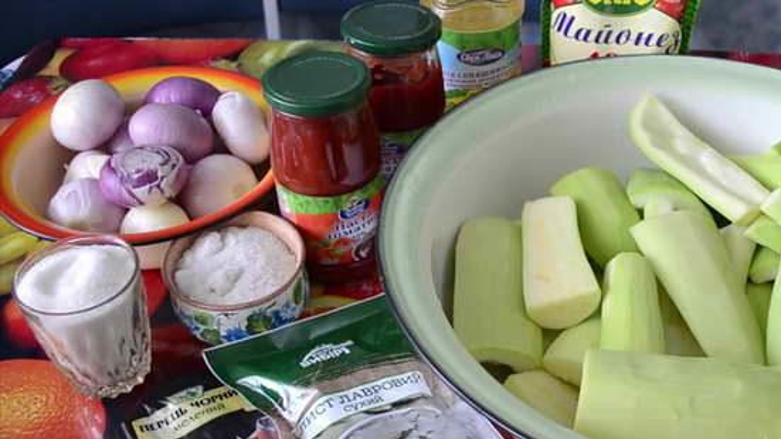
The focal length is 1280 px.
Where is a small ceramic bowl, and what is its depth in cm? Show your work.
Location: (244, 312)
Edges: (177, 317), (304, 262)
Span in pixels = sqrt((304 - 177)^2 + (317 - 262)^2) = 138 px
True span: about 8.0 cm
Depth = focal length * true span / span in pixels = 1280 * 8.0 / 138 = 74.2 cm
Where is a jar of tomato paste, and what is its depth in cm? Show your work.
Location: (328, 160)
Edges: (311, 53), (345, 279)
Span in pixels = sqrt((345 - 311)^2 + (279 - 53)^2) = 229 px
True span: about 13.3 cm
Depth = focal length * true span / span in pixels = 1280 * 13.3 / 229 = 74.3 cm
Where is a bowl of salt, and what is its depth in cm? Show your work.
Location: (238, 278)
Edges: (170, 299), (304, 257)
Span in pixels = sqrt((304 - 170)^2 + (299 - 257)^2) = 140 px
True span: about 8.3 cm
Depth = focal length * true span / span in pixels = 1280 * 8.3 / 140 = 75.9 cm
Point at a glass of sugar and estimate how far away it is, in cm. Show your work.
Location: (88, 312)
Edges: (58, 241), (124, 392)
Span in pixels = sqrt((124 - 58)^2 + (392 - 241)^2) = 165 px
True span: about 9.3 cm
Depth = focal length * true span / span in pixels = 1280 * 9.3 / 165 = 72.1 cm
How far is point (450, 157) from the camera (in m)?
0.754
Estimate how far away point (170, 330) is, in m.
0.783
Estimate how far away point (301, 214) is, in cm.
76.8
